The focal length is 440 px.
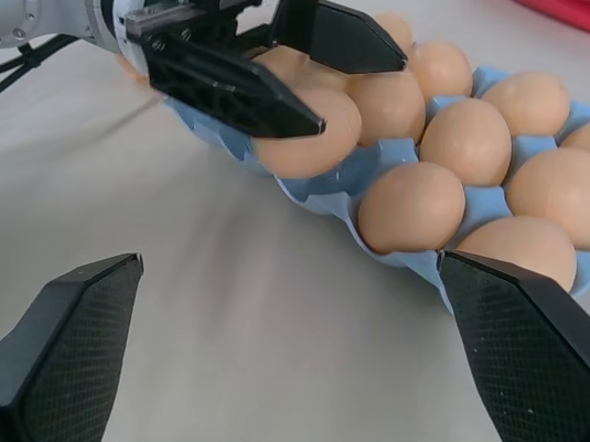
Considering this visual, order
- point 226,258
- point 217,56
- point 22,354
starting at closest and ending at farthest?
1. point 22,354
2. point 217,56
3. point 226,258

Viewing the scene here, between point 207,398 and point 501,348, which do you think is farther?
point 207,398

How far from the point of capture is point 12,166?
264 mm

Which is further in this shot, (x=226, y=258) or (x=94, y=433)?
(x=226, y=258)

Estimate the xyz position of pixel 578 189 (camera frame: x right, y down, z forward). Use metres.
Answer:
(0.110, -0.012, 0.175)

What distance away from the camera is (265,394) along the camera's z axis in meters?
0.172

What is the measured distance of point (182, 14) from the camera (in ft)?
0.562

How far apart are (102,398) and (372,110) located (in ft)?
0.557

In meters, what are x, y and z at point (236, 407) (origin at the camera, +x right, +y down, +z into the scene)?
(-0.023, 0.074, 0.169)

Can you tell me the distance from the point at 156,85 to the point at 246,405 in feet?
0.440

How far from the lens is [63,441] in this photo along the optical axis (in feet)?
0.199

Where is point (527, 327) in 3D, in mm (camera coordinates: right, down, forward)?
(37, 17, 71)

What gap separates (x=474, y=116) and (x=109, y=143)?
21.1 cm

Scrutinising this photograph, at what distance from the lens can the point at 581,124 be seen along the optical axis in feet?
0.695

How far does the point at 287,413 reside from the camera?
167 millimetres

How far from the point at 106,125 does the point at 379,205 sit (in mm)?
202

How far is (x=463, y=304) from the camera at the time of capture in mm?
94

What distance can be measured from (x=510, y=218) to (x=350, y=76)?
4.09 inches

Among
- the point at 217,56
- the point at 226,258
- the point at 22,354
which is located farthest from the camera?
the point at 226,258

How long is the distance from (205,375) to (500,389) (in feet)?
0.424

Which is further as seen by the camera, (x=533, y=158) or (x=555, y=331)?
(x=533, y=158)

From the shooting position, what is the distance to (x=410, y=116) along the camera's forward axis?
0.673 feet

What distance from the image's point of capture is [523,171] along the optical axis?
189mm
